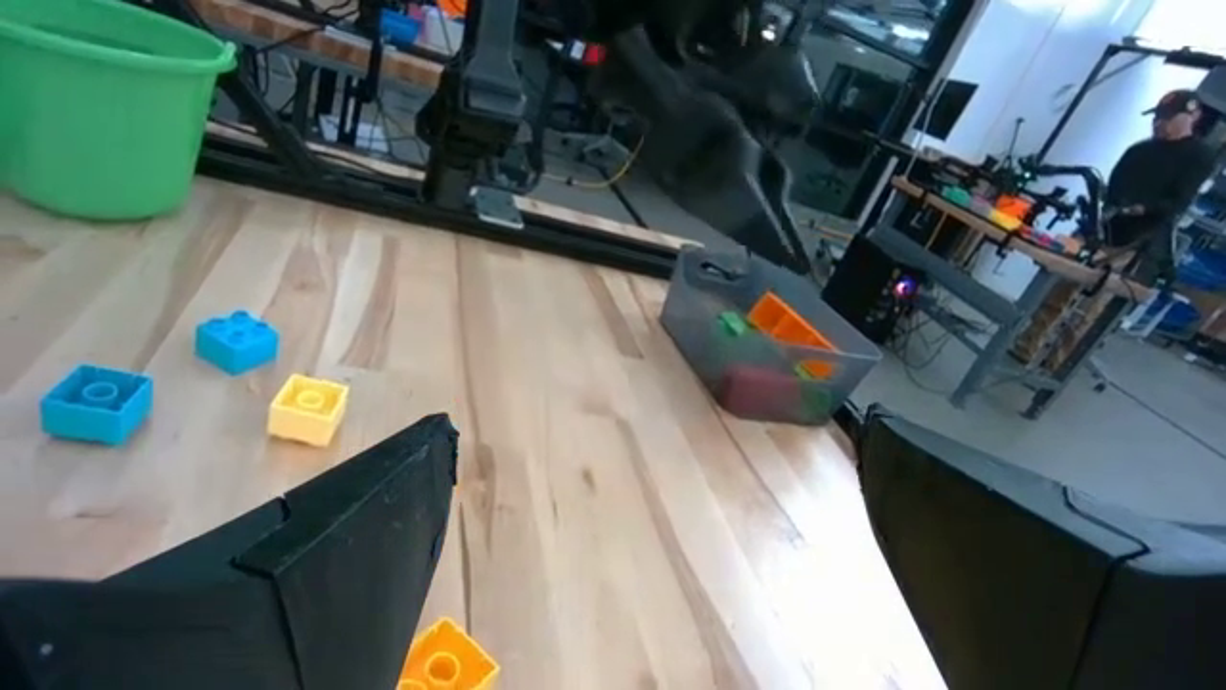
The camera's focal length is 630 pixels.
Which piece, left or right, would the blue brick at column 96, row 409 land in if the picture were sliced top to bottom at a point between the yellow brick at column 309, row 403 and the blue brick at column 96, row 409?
left
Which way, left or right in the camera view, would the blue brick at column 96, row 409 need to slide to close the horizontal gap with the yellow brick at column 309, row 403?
right
